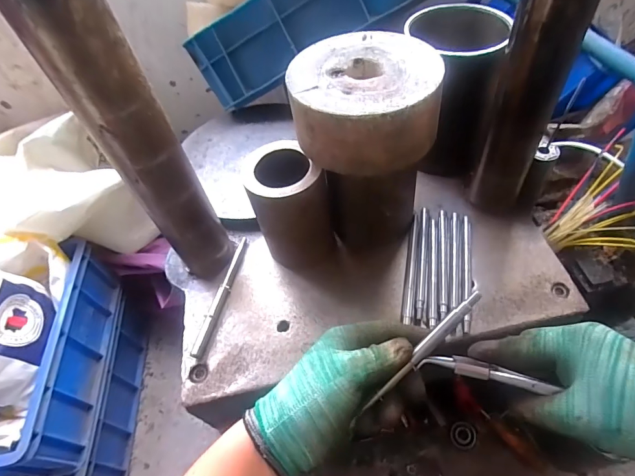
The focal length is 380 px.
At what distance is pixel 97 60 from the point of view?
295 mm

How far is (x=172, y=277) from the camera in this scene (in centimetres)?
51.6

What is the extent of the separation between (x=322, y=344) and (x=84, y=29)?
0.287 meters

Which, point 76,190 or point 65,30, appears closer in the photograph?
point 65,30

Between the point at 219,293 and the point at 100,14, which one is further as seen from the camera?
the point at 219,293

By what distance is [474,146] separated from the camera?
51.3cm

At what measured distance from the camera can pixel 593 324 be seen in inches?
10.95

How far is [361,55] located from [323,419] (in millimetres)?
329

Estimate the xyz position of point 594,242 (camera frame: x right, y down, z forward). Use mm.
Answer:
(417, 7, 547)

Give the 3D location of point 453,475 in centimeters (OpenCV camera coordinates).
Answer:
(25.7, 44.6, 70.4)

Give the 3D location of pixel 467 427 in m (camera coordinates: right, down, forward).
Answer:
(0.296, 0.372, 0.736)

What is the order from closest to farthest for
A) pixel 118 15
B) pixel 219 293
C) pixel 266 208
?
pixel 266 208 → pixel 219 293 → pixel 118 15

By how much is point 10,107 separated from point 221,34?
2.054 ft

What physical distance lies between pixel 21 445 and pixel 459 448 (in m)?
0.710

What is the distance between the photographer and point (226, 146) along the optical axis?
0.634m

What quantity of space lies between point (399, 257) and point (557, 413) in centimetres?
25.5

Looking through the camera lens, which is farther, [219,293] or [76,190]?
[76,190]

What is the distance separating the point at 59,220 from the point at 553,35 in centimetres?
81.7

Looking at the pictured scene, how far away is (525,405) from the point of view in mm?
285

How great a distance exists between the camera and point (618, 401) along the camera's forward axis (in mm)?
233

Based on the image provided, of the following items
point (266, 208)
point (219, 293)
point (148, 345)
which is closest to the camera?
point (266, 208)

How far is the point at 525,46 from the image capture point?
1.138 ft

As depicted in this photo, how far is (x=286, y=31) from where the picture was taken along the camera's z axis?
0.590 meters
